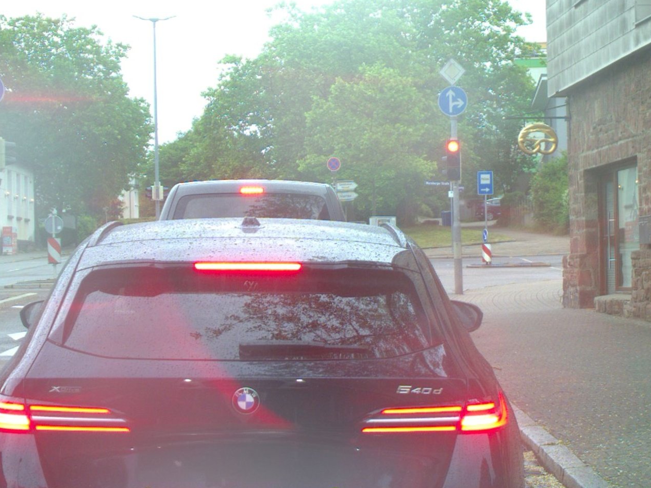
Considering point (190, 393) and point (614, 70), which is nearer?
point (190, 393)

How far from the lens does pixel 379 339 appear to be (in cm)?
529

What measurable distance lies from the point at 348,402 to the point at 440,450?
1.05 ft

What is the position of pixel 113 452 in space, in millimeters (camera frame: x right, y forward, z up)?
(-635, 5274, -618)

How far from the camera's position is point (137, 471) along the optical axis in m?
5.26

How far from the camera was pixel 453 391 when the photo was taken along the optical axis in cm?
533

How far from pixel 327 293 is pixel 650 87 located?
18041 millimetres

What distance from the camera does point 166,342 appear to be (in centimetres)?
533

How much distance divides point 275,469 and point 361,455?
10.1 inches

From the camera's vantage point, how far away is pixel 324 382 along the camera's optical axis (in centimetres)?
532

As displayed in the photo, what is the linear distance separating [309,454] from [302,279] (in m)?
0.54

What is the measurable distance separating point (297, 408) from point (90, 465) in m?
0.66

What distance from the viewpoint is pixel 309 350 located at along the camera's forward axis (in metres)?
5.29

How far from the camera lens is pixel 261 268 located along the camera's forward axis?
530 cm

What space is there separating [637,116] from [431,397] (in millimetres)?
18557

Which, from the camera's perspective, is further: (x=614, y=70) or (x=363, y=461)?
(x=614, y=70)

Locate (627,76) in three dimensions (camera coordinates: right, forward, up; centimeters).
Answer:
(409, 2395, 225)

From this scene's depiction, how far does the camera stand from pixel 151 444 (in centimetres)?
530

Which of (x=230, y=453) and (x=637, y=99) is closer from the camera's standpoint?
(x=230, y=453)

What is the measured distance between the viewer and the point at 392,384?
17.7ft

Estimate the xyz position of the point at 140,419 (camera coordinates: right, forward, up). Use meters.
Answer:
(-0.56, 5.34, -0.53)
